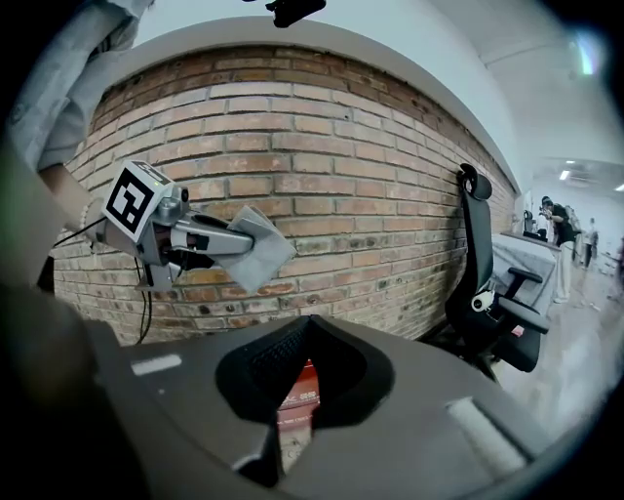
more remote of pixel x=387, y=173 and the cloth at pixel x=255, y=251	pixel x=387, y=173
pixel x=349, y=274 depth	0.494 m
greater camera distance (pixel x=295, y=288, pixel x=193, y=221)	pixel x=295, y=288
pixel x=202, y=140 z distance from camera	0.287 m
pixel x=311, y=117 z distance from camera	0.346 m
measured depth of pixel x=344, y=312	0.529 m
